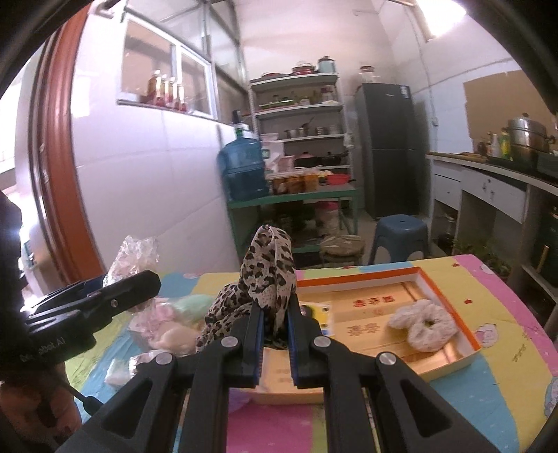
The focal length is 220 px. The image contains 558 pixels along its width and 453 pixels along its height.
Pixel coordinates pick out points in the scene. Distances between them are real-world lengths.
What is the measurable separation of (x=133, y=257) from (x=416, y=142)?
2.512m

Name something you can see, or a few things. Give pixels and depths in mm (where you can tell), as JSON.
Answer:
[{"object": "leopard-print scarf", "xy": [269, 275], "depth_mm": 117}, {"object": "table", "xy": [495, 314]}]

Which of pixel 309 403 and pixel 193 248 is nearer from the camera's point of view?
pixel 309 403

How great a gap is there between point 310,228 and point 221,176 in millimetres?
1032

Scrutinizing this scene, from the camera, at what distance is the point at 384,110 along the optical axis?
164.3 cm

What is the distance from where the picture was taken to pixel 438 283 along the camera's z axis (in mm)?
341

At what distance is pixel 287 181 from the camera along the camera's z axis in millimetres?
1285

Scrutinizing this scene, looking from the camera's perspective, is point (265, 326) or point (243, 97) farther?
point (243, 97)

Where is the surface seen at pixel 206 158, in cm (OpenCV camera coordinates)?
(-38.9, -47.5, 108.6)

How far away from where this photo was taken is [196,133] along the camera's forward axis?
3.202 feet

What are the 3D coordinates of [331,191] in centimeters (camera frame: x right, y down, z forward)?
(32.9, -30.8, 122.9)

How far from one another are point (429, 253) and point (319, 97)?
2.105 m

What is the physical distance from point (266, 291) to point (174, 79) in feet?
3.656

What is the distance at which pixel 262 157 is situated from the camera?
4.233 ft

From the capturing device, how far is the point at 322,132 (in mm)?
2225

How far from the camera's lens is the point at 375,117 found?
170.3 centimetres

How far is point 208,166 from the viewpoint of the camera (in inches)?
43.52

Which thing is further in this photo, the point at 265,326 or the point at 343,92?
the point at 343,92
